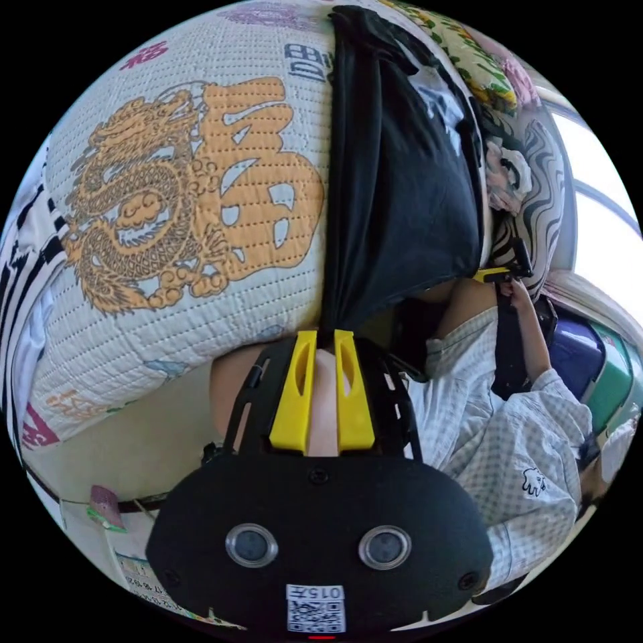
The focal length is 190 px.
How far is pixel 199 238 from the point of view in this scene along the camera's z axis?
96 millimetres

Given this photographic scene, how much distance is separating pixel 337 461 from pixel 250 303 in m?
0.117

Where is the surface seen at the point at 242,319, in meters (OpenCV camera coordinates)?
(-0.062, -0.007, 0.135)

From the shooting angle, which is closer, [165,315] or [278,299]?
[165,315]

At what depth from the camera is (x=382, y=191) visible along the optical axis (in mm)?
161

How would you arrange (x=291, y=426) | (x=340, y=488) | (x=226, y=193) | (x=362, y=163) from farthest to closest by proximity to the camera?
1. (x=362, y=163)
2. (x=226, y=193)
3. (x=291, y=426)
4. (x=340, y=488)

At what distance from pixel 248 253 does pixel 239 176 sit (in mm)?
56

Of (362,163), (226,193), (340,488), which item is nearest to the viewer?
(340,488)

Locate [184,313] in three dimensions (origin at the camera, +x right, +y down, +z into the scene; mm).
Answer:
(-92, -9, 104)

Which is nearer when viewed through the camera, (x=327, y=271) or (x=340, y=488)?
(x=340, y=488)

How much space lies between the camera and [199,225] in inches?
3.67

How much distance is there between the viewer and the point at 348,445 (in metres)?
0.060

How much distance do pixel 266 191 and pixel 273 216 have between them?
0.064ft

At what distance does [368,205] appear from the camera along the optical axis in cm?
15.5

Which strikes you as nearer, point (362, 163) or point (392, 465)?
point (392, 465)

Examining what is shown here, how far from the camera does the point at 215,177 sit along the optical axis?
0.087 m

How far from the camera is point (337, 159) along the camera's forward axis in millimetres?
123

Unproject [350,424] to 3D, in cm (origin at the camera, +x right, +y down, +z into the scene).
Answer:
(1.0, 3.7, 6.6)

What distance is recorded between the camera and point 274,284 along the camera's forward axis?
0.454 feet

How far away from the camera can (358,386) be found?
0.082 m

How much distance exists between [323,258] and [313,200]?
0.050 m

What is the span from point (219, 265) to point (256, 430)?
0.101 metres
